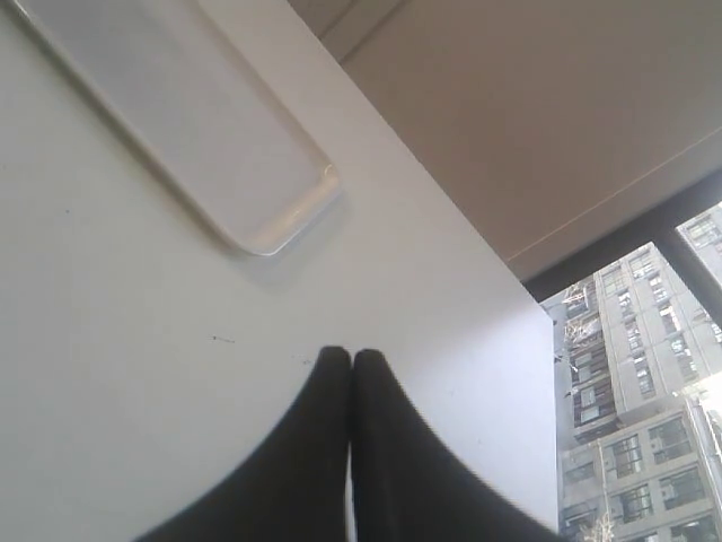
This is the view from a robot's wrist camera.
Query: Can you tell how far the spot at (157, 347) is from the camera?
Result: 28.8 centimeters.
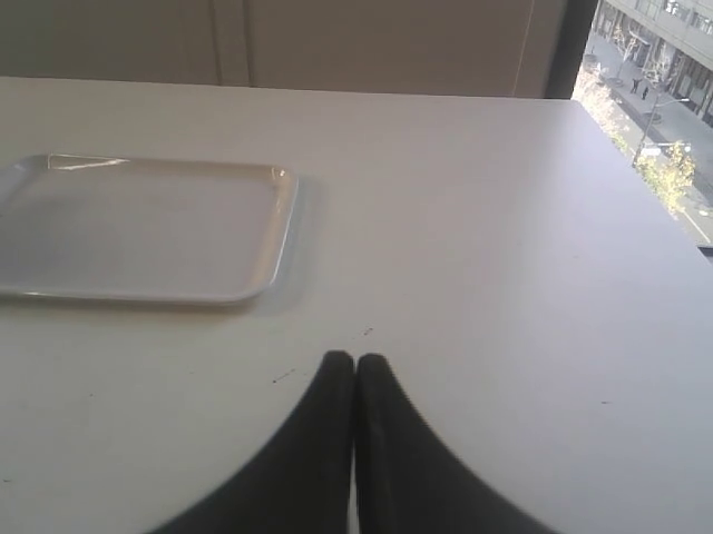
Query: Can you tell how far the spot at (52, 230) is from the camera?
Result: 44.5 centimeters.
